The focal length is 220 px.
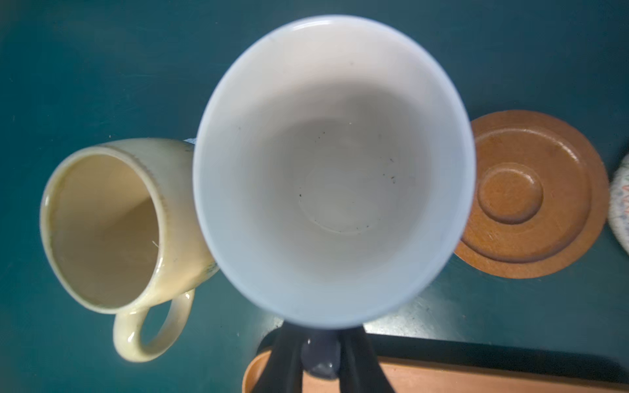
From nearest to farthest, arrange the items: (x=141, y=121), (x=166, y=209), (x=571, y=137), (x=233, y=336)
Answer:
(x=166, y=209), (x=571, y=137), (x=233, y=336), (x=141, y=121)

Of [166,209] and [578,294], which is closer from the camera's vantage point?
[166,209]

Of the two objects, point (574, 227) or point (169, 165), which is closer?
point (169, 165)

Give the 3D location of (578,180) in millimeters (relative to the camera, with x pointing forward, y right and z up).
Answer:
(150, 178, 0)

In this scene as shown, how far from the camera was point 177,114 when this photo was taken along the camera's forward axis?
22.0cm

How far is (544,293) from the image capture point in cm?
16.1

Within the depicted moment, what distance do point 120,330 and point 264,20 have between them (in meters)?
0.24

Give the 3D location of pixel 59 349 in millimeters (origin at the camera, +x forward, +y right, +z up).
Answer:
(250, -290, -178)

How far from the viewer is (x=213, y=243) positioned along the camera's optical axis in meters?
0.07

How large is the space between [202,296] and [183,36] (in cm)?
24.0

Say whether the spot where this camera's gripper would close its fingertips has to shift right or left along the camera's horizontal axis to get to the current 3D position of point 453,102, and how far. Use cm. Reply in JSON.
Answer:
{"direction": "right", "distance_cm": 3.7}

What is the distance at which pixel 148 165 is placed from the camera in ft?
0.37

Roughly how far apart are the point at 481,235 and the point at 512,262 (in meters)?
0.03

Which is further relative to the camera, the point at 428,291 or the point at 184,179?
the point at 428,291

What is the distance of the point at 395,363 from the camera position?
0.560 ft

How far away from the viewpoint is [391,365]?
17.2 centimetres

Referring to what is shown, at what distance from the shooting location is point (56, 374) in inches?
9.88

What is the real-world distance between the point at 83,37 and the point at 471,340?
0.47 metres

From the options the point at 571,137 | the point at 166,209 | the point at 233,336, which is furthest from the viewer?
the point at 233,336

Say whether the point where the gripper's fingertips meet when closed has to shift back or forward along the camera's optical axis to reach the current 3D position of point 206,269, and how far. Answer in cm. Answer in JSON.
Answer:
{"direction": "forward", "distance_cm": 4.3}

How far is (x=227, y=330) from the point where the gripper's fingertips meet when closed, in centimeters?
16.4

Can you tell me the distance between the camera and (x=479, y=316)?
168mm

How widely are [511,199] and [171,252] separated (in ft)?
0.73

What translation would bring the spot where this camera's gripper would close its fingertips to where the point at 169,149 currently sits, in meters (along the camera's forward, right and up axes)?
(0.035, -0.085, 0.068)

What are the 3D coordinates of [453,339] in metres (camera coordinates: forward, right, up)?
(0.172, 0.106, -0.115)

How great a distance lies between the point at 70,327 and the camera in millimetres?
247

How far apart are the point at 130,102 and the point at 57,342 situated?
0.27m
